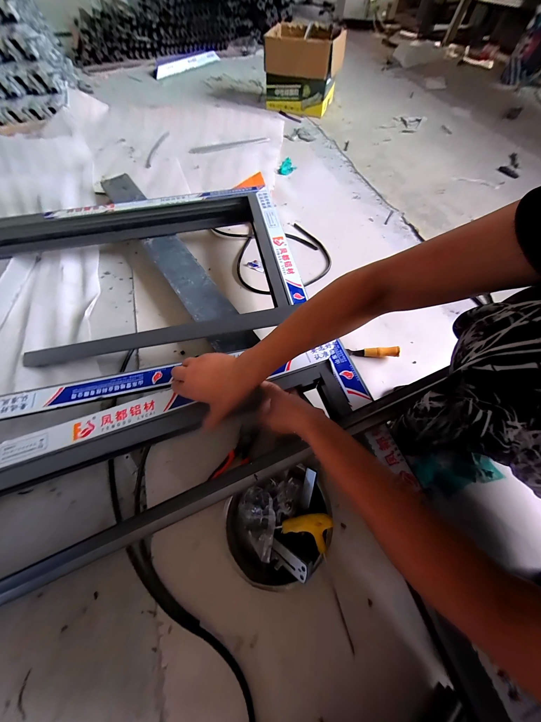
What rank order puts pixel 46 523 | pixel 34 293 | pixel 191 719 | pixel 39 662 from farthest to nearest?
1. pixel 34 293
2. pixel 46 523
3. pixel 39 662
4. pixel 191 719

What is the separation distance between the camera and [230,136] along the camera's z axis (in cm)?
116.1

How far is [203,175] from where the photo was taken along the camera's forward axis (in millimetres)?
957

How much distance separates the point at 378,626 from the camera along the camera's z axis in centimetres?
36.9

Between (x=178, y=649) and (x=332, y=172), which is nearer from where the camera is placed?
(x=178, y=649)

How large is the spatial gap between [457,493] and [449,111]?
1839 mm

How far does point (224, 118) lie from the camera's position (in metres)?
1.09

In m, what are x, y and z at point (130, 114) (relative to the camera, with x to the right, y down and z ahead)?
(-0.743, -1.312, 1.227)

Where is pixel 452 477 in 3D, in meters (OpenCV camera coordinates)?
(0.371, 0.238, 0.470)

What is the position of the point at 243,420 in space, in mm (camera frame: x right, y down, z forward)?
(-63, 139, 536)

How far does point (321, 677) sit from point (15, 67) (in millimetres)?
2247

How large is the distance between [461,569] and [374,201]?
109.4 cm

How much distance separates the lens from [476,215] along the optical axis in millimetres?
889

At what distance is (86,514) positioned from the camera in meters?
0.44

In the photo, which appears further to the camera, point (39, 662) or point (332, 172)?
point (332, 172)

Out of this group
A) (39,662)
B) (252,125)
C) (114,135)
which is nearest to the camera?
(39,662)

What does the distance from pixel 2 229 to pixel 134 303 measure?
1.237 ft

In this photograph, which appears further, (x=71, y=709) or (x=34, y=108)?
(x=34, y=108)

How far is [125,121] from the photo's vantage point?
122.7 centimetres

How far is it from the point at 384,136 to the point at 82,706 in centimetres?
196.5

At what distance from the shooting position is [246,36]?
1.73 meters

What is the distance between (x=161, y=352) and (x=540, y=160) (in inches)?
66.92

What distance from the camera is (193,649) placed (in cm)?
35.0
